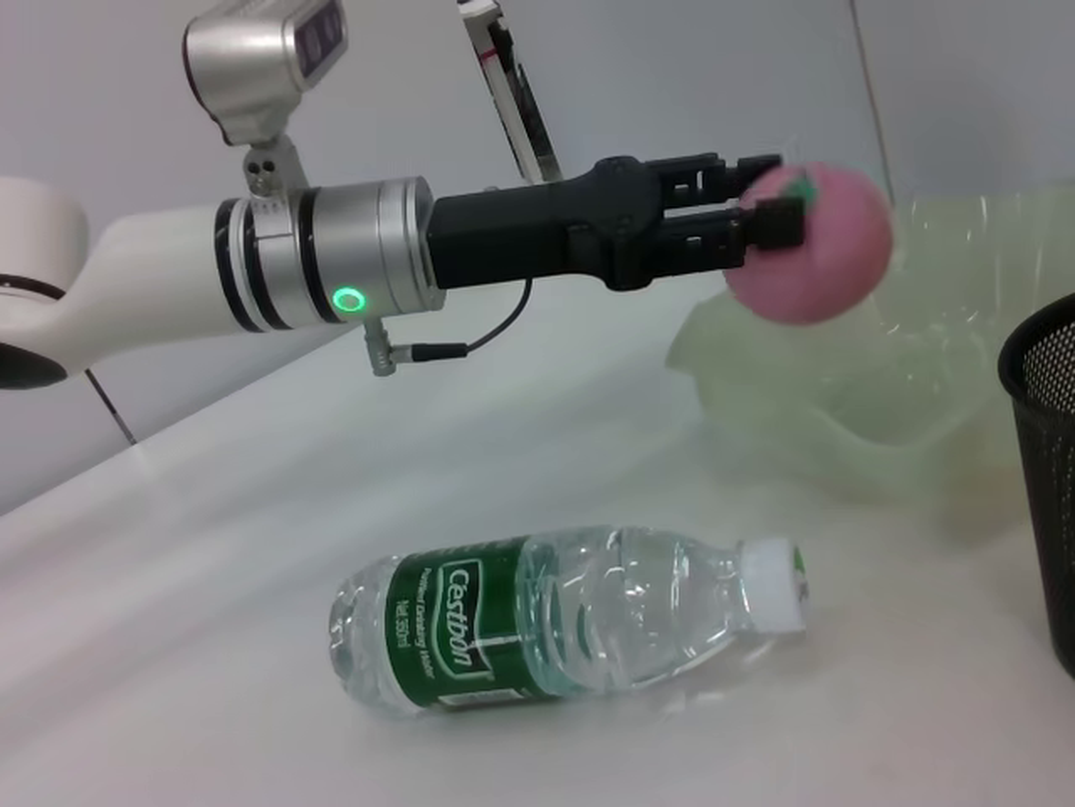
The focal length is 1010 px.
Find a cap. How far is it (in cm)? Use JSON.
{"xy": [770, 562], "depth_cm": 35.2}
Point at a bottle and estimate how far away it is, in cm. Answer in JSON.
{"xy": [595, 609], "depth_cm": 36.2}
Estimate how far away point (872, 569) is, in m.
0.398
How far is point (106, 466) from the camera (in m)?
0.798
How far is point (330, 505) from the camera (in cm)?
60.8
